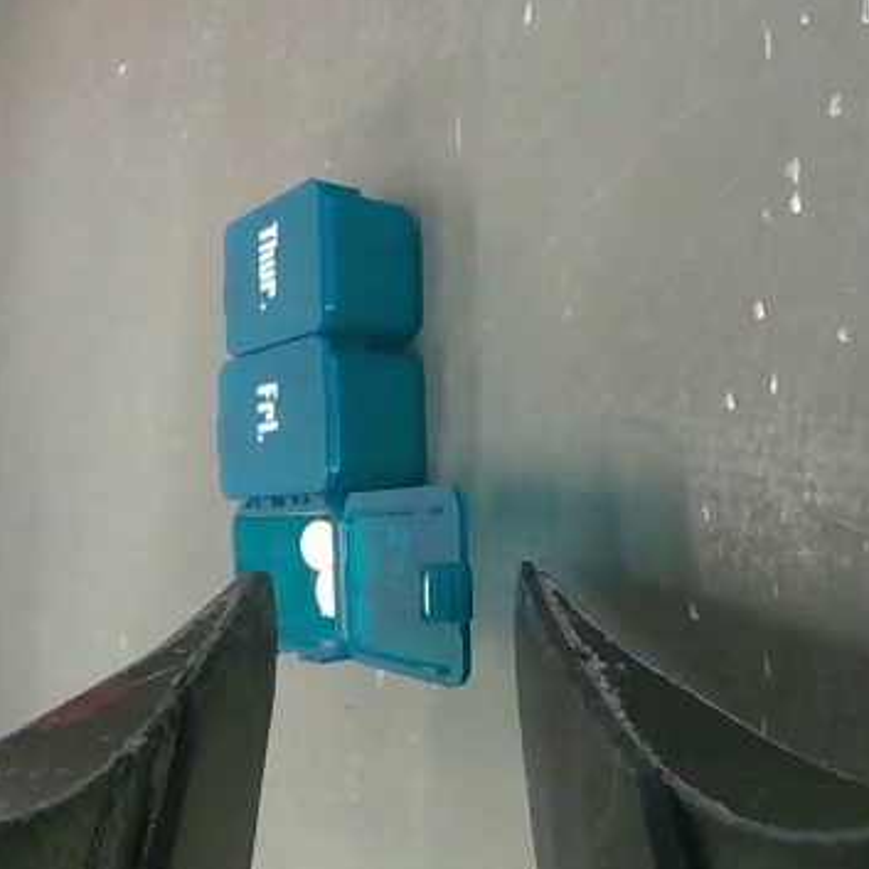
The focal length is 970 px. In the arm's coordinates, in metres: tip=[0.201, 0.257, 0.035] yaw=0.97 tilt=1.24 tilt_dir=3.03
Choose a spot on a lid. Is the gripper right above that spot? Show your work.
Lid: at (404, 537)
Going straight down, the gripper lands at: (404, 591)
Error right in the picture ≈ 0.002 m
Error up in the picture ≈ 0.008 m
Picture right, in the arm's axes = (cos(yaw), sin(yaw)) = (cos(0.97), sin(0.97)) = (0.565, 0.825)
Picture up, in the arm's axes = (-sin(yaw), cos(yaw)) = (-0.825, 0.565)
Move = error right × picture right + error up × picture up = 0.002 × (0.565, 0.825) + 0.008 × (-0.825, 0.565) = (-0.005, 0.006) m
New position = tip + move = (0.201, 0.257) + (-0.005, 0.006) = (0.196, 0.263) m
Distance to move = √((-0.005)² + 0.006²) = 0.008 m
Lined up (within 0.02 m)? 0.008 < 0.02, so yes
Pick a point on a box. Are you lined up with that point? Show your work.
Box: at (321, 262)
Going straight down, the gripper lands at: (404, 591)
Error right in the picture ≈ -0.022 m
Error up in the picture ≈ 0.058 m
Picture right, in the arm's axes = (cos(yaw), sin(yaw)) = (cos(0.97), sin(0.97)) = (0.565, 0.825)
Picture up, in the arm's axes = (-sin(yaw), cos(yaw)) = (-0.825, 0.565)
Move = error right × picture right + error up × picture up = -0.022 × (0.565, 0.825) + 0.058 × (-0.825, 0.565) = (-0.060, 0.015) m
New position = tip + move = (0.201, 0.257) + (-0.060, 0.015) = (0.141, 0.272) m
Distance to move = √((-0.060)² + 0.015²) = 0.062 m
Lined up (within 0.02 m)? 0.062 ≥ 0.02, so no
